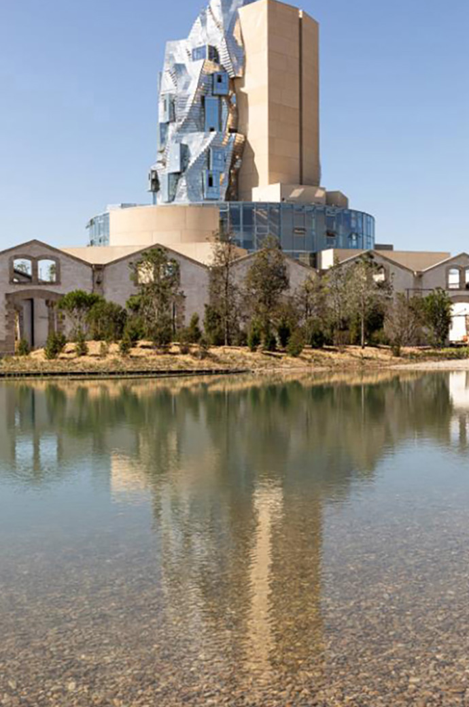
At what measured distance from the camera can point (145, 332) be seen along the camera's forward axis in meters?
49.5

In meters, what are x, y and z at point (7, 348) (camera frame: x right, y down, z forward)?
(-17.41, -0.42, 58.81)

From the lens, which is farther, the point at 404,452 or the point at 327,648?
the point at 404,452

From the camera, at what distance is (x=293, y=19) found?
3080 inches

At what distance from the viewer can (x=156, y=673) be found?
233 inches

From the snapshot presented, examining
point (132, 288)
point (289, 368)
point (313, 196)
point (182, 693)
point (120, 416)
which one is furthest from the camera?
point (313, 196)

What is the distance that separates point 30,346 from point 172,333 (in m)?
17.5

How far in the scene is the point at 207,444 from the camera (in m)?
17.6

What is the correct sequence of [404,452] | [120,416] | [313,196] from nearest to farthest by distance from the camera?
1. [404,452]
2. [120,416]
3. [313,196]

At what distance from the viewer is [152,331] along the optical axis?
160ft

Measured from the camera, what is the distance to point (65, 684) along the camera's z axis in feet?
18.9

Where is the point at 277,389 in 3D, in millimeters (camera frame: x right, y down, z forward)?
(1872, 1563, 33420)

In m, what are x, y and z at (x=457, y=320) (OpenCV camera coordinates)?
(21.84, -3.26, 75.53)

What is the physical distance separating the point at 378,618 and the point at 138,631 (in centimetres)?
215

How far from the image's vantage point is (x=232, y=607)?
7215 millimetres

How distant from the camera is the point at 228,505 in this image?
11.3m

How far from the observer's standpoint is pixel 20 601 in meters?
7.43

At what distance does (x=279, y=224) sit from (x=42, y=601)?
2730 inches

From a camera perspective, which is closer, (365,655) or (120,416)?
(365,655)

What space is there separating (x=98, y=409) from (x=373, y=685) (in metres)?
20.6

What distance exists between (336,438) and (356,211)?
209ft

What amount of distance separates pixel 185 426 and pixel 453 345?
173 feet

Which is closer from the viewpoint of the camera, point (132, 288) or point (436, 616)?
point (436, 616)
